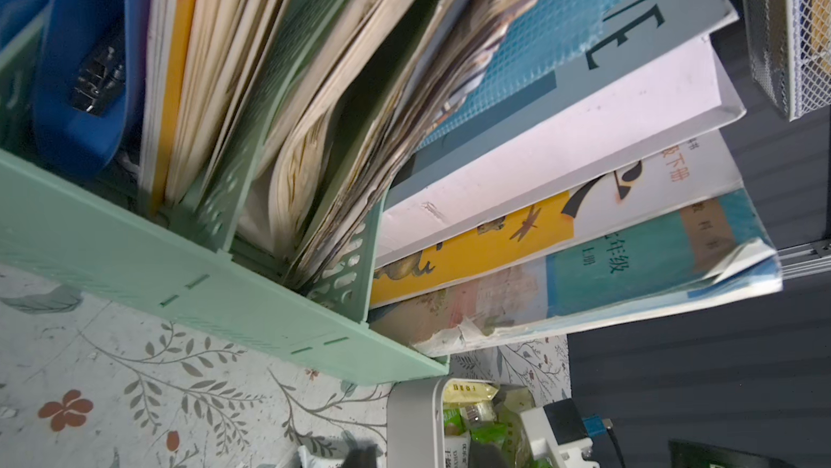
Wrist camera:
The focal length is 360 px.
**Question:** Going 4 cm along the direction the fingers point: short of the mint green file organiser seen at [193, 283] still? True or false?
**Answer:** True

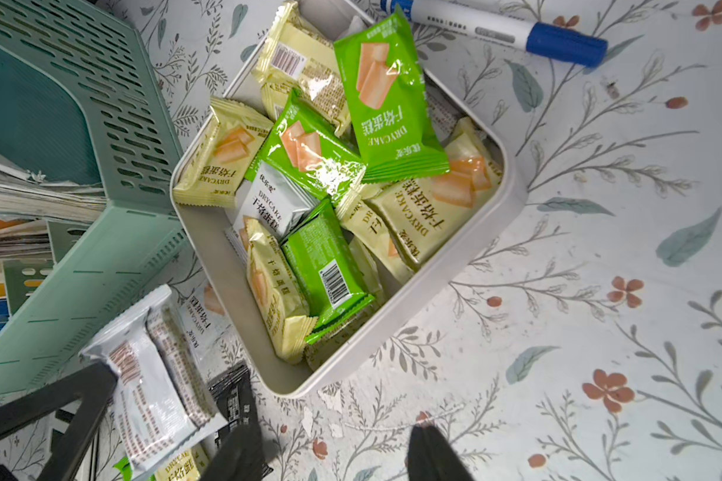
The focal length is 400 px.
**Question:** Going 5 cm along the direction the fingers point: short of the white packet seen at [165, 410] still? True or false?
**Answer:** True

